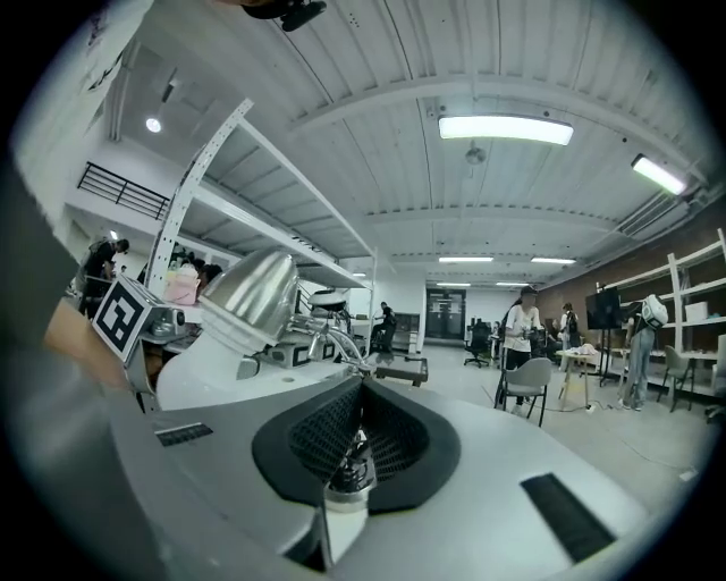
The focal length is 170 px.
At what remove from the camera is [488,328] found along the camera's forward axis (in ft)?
13.152

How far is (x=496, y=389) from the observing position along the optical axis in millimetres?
2146

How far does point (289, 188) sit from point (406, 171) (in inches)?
64.01

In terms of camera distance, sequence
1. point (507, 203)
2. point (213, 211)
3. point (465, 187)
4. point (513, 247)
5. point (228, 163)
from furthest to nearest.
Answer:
1. point (513, 247)
2. point (507, 203)
3. point (465, 187)
4. point (228, 163)
5. point (213, 211)

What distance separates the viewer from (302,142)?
153.1 centimetres

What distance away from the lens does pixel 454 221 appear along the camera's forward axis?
2819 mm

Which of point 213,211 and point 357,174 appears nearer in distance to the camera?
point 213,211

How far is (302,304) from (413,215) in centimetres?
355.9

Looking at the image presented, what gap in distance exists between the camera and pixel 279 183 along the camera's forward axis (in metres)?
0.945

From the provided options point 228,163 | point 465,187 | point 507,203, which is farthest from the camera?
point 507,203

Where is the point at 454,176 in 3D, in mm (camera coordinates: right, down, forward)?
(1183, -1477, 1822)

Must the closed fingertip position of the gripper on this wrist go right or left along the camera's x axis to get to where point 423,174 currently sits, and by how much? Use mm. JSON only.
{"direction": "right", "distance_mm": 791}

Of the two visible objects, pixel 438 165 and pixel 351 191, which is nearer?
pixel 438 165

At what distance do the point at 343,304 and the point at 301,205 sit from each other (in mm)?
885

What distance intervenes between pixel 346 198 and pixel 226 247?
208.0cm

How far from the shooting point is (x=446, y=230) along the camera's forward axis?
10.410 feet

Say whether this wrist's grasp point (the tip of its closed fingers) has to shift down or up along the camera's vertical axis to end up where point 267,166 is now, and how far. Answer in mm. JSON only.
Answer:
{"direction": "up", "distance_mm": 775}

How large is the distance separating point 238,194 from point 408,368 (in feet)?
6.523

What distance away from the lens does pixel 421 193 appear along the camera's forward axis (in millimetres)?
2272

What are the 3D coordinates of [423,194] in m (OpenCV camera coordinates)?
(0.905, -1.429, 2.279)

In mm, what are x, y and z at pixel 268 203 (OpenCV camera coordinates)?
(-748, -685, 1167)

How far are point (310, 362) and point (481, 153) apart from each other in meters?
2.315

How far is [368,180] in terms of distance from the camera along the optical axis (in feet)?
7.077

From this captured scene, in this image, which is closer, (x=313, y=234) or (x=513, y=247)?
(x=313, y=234)

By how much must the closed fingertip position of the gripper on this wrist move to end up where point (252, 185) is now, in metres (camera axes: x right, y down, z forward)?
(-0.752, -0.774, 0.840)

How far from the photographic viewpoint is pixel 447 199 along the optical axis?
2.281 m

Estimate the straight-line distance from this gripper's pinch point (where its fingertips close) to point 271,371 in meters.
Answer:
1.140
